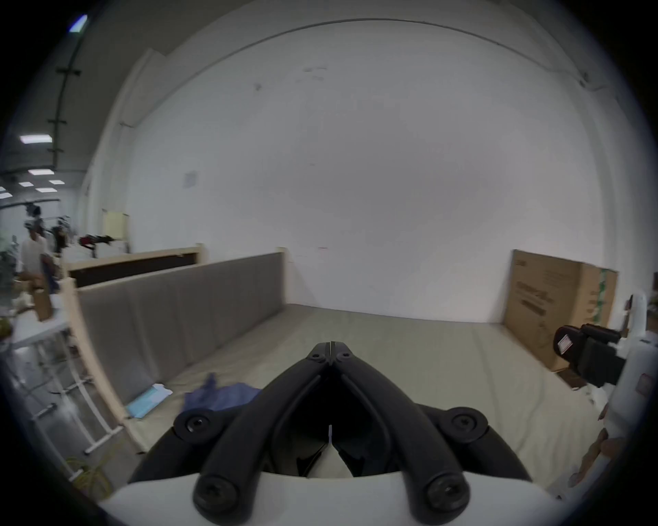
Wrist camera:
Prompt: The crumpled blue shirt is how far from the camera? Measure in mm. A rough figure will do. Tell me briefly. It may not be in the frame, in which case answer "NOT_FOUND".
Response: I'd say 442 millimetres.

Prompt: How far away does the surface at (388, 158) sit from the point where this was shot? Measure in mm. A rough figure will do. Tell me briefly.
Response: Its depth is about 1038 millimetres.

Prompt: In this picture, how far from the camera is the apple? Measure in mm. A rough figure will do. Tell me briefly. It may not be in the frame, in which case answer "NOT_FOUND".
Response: NOT_FOUND

